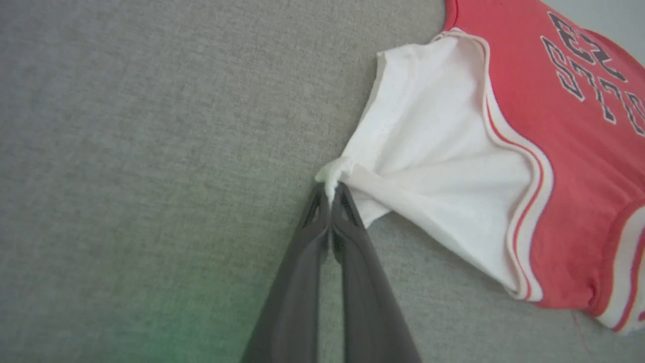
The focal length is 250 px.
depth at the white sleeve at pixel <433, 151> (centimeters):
13
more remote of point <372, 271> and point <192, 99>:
point <192, 99>
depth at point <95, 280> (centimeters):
8
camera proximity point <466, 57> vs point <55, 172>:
point <55, 172>
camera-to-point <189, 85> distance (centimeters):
10
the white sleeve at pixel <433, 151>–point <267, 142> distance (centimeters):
8
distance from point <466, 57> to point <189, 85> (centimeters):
16
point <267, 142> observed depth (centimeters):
10
